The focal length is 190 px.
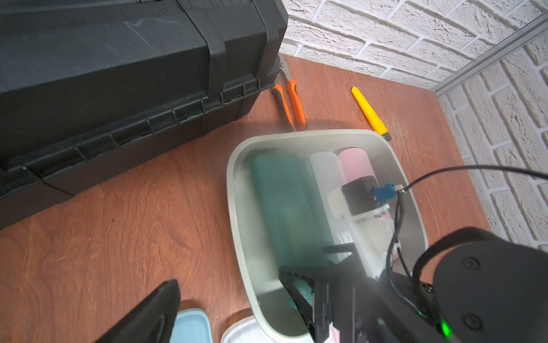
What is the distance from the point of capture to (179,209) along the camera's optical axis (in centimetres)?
27.6

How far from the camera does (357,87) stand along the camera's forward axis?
1.712 ft

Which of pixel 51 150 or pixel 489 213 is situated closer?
pixel 51 150

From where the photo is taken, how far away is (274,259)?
30.0 cm

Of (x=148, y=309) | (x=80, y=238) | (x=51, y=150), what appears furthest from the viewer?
(x=80, y=238)

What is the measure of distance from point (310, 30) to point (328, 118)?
0.190 m

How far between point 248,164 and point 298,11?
12.79 inches

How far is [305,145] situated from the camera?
34.4 centimetres

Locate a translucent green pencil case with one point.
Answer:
[278,201]

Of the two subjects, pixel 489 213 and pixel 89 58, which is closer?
pixel 89 58

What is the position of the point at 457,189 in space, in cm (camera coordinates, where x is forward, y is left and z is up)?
(56.0, -55.1, -3.5)

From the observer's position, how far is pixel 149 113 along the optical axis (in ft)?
0.609

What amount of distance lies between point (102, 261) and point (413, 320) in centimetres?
30.5

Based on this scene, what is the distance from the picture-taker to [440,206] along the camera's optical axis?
19.88 inches

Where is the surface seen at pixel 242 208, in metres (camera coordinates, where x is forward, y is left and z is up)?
(0.305, 0.044, -0.048)

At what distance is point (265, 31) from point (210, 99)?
0.090 m

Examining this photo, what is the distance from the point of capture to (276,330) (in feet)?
0.734

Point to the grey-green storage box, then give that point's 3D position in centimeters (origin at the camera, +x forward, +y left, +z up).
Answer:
(234, 208), at (24.1, 4.5, -3.8)

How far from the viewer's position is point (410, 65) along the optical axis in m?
0.580
